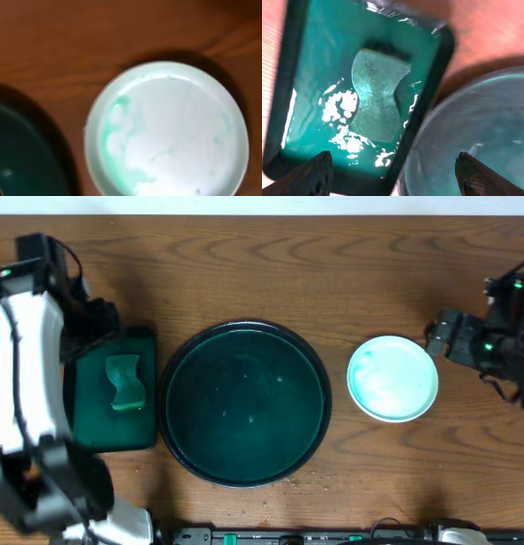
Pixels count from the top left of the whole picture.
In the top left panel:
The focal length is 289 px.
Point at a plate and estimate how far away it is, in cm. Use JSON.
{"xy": [167, 143], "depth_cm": 34.3}
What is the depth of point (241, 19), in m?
0.34
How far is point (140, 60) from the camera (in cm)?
37.1
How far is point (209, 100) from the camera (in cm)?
33.2
